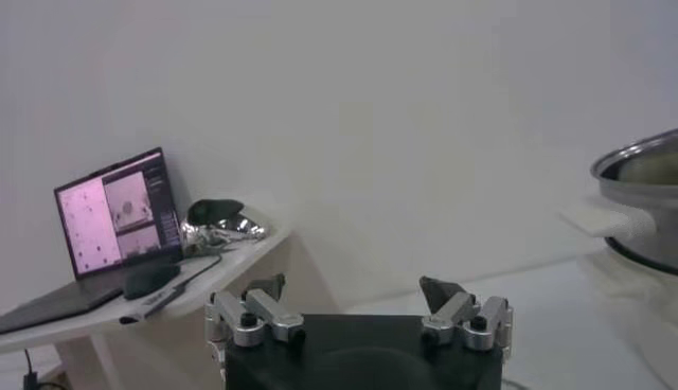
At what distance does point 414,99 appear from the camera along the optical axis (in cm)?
67.1

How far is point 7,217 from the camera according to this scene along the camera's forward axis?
3.387 feet

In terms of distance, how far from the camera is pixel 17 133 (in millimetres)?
960

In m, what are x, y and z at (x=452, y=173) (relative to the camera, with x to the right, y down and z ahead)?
(0.218, -0.045, 0.677)

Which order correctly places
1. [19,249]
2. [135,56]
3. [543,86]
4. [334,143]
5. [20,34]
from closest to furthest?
1. [543,86]
2. [334,143]
3. [135,56]
4. [20,34]
5. [19,249]

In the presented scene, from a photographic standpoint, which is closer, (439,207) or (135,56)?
(439,207)

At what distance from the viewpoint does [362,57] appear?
68.4 cm

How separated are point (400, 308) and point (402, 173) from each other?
10.54 inches

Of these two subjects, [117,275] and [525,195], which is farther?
[117,275]

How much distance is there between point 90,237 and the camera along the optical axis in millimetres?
904

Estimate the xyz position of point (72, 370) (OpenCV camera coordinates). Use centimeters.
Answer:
(-68.3, 44.2, 87.9)

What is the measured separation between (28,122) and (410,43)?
1032mm

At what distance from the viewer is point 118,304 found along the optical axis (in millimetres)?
566

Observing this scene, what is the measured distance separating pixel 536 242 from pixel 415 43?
439 millimetres

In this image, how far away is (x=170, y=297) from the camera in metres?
0.465

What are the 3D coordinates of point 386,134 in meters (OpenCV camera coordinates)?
(0.091, -0.125, 0.698)

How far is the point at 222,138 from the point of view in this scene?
79.8 cm

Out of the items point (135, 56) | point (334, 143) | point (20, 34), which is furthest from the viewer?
point (20, 34)

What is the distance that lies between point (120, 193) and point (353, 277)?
0.612 metres

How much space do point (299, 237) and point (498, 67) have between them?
0.525 m

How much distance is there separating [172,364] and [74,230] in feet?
1.460

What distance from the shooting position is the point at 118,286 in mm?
637

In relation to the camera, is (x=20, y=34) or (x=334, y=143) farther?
(x=20, y=34)
